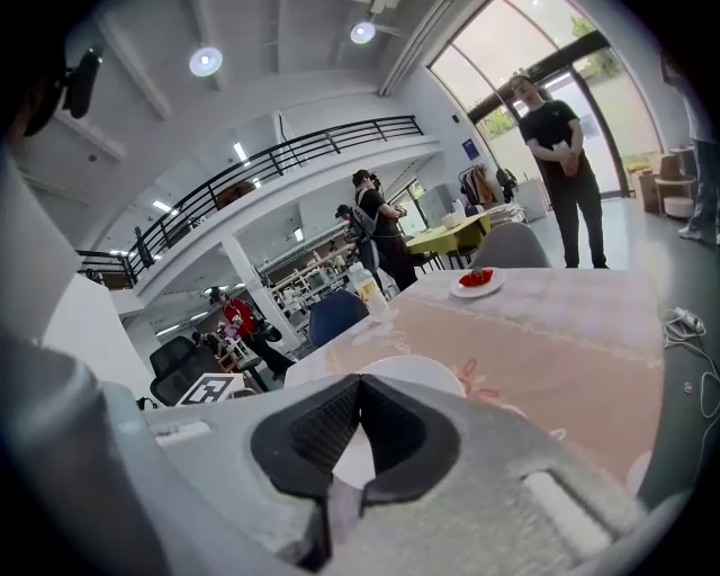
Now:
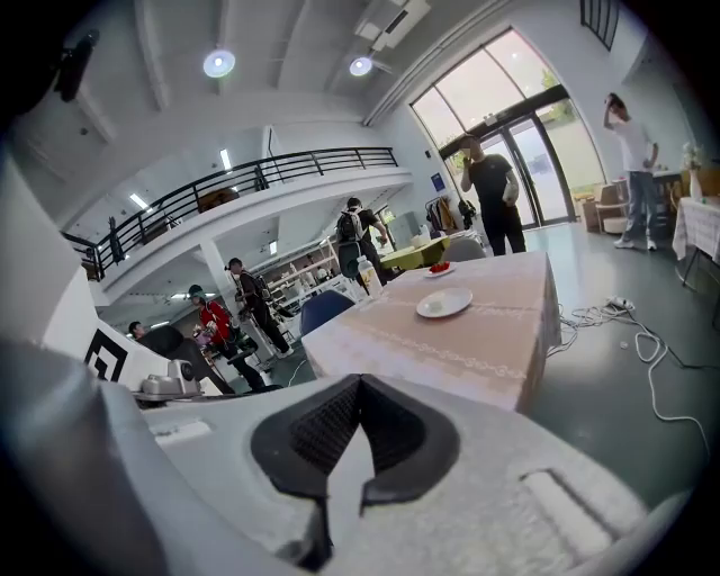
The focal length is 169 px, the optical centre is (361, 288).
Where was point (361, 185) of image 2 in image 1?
[383, 159]
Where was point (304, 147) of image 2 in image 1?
[317, 127]
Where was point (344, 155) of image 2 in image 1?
[362, 129]
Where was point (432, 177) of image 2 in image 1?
[463, 143]
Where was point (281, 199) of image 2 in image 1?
[298, 185]
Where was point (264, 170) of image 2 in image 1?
[279, 156]
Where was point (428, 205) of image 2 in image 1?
[461, 176]
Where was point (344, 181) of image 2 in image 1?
[364, 157]
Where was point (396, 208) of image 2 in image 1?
[426, 181]
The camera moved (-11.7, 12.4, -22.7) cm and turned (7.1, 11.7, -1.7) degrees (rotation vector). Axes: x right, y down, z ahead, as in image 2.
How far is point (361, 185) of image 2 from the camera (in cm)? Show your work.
Same point in image 1: (383, 159)
Lens distortion: too large to triangulate
Estimated depth: about 356.7 cm
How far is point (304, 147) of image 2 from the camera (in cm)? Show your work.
Same point in image 1: (317, 127)
Lens distortion: too large to triangulate
Estimated depth: about 324.4 cm
